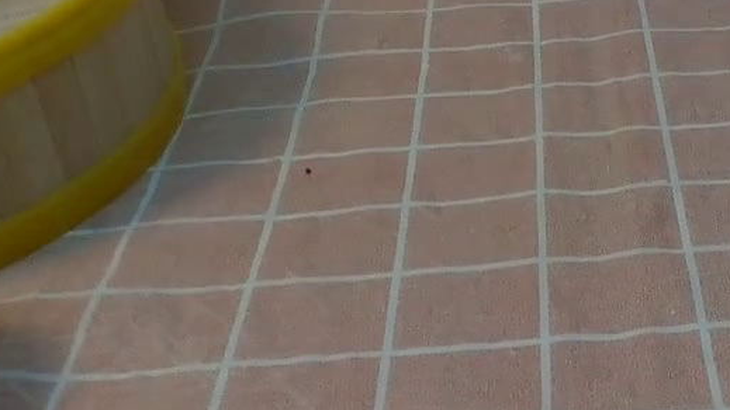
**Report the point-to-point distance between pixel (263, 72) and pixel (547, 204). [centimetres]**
16.5 cm

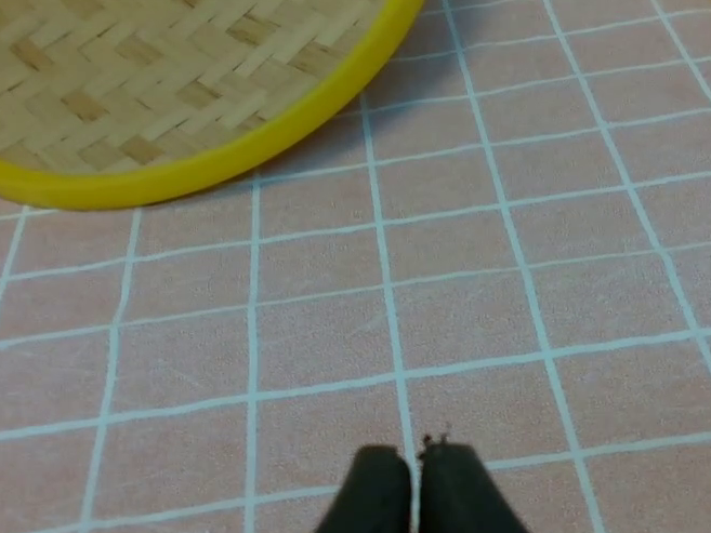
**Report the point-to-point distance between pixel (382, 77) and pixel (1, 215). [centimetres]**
17.1 cm

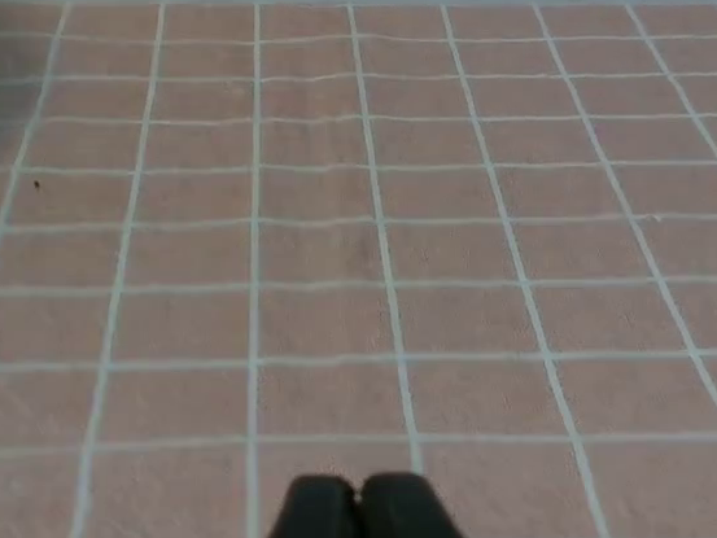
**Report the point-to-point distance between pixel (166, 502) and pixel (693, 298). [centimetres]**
19.5 cm

